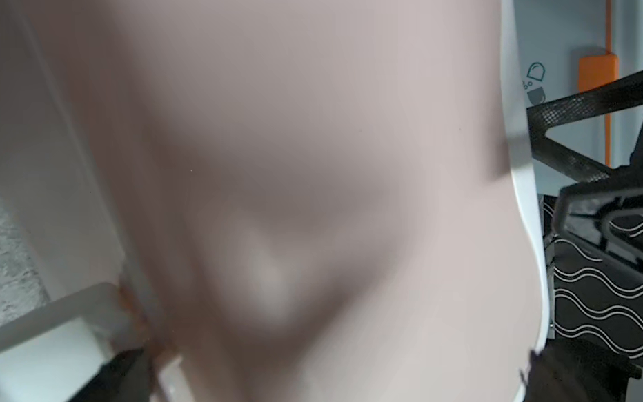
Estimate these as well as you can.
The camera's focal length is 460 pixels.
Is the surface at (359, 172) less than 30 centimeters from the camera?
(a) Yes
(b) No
a
